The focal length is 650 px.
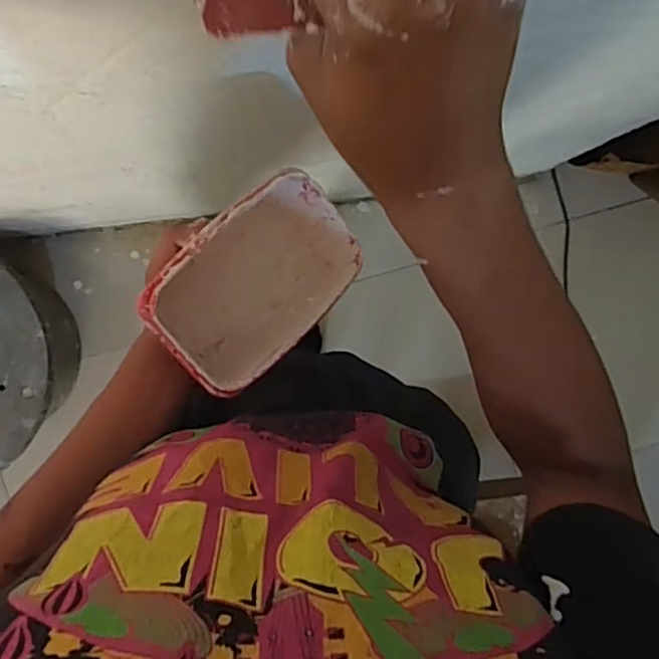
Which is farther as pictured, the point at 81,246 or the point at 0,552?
the point at 81,246

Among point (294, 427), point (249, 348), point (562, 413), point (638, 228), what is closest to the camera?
point (562, 413)

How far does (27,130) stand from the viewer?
2.235 ft

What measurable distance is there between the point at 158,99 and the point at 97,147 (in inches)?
7.33

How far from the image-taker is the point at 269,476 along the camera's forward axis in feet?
1.27

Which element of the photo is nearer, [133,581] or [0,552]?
[133,581]

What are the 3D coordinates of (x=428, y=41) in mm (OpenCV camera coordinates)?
(34, -98, 220)

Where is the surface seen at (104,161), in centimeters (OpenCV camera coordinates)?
(-29.7, -22.2, 85.4)

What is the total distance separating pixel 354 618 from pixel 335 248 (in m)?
0.31

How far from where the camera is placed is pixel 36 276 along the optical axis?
4.826ft

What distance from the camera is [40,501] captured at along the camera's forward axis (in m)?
0.47

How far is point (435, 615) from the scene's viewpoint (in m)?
0.29

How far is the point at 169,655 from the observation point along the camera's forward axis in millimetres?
250

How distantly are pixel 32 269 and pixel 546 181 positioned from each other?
1229mm

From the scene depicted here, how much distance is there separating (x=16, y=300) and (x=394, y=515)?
101.7 centimetres

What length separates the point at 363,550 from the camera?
319 mm

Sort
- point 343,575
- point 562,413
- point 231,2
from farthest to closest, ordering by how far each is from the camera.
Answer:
point 562,413, point 343,575, point 231,2

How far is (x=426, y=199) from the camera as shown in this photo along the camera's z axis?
275 mm

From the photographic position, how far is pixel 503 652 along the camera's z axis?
275 mm

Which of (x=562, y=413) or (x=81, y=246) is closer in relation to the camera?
(x=562, y=413)

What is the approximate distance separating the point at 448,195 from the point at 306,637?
0.634 feet

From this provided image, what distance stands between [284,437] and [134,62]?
33.3 centimetres

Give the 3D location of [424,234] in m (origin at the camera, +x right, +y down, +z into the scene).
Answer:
(0.043, -0.043, 0.291)
